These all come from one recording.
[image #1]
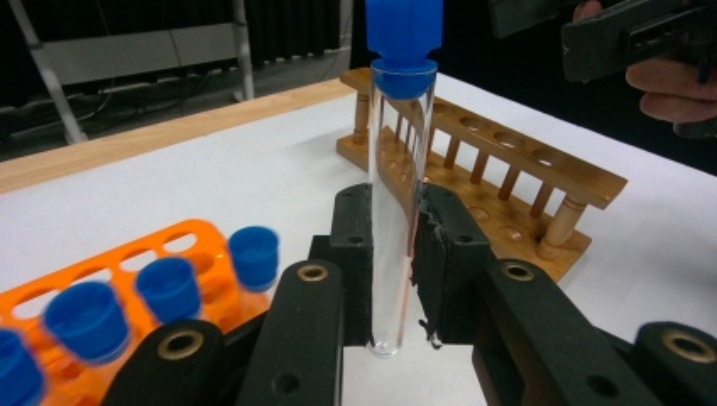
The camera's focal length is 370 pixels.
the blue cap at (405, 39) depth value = 62 millimeters
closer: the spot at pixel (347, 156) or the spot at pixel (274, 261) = The spot at pixel (274, 261)
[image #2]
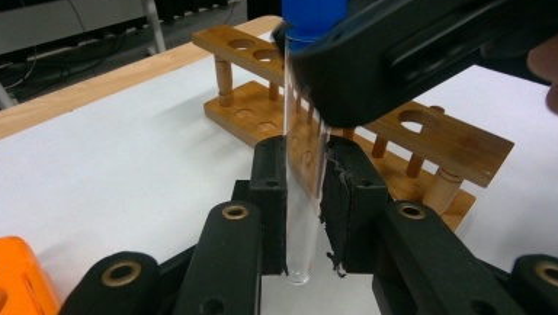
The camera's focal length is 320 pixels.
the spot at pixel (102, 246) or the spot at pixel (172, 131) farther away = The spot at pixel (172, 131)
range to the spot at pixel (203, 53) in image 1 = 1633 millimeters
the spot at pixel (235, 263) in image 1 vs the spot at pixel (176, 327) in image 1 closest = The spot at pixel (176, 327) in image 1
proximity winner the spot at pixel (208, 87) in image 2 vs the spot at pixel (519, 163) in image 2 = The spot at pixel (519, 163) in image 2
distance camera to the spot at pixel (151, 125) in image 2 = 312 millimeters
